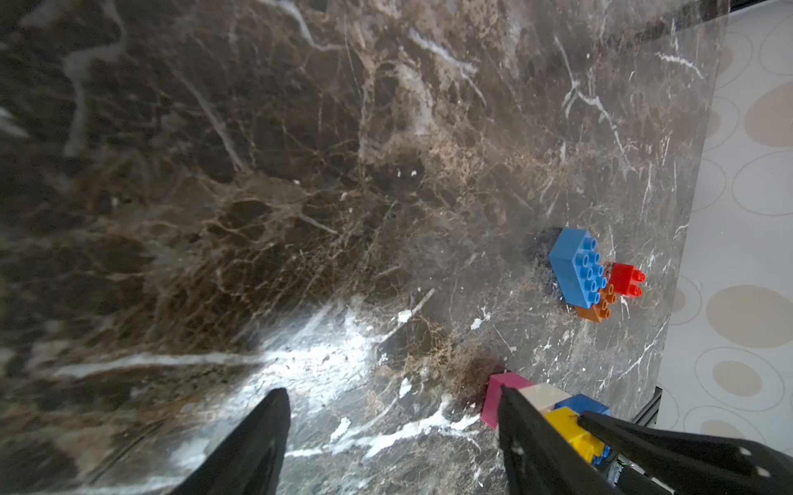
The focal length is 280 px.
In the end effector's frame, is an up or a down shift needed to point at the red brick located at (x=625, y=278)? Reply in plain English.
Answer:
In the gripper's frame, the vertical direction toward the red brick located at (x=625, y=278) is down.
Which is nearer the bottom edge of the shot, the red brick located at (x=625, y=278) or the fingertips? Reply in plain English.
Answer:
The fingertips are nearer the bottom of the shot than the red brick located at (x=625, y=278).
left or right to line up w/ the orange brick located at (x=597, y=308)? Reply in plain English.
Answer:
right
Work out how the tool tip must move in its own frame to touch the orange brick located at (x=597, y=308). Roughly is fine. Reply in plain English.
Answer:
The fingertips will meet the orange brick located at (x=597, y=308) after a gripper-frame move of 19 cm to the right, 8 cm down and 14 cm forward.
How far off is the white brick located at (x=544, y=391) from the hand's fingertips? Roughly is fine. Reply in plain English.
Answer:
The white brick located at (x=544, y=391) is 15 cm away.
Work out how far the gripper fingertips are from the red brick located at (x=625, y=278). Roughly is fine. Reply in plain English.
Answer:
Estimated at 34 cm.
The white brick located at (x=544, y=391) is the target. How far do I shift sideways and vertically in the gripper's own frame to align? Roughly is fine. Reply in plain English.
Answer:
Aligning the claw with the white brick located at (x=544, y=391) in the end effector's frame takes 11 cm to the right and 8 cm down.
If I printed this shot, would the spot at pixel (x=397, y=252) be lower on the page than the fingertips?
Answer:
No.
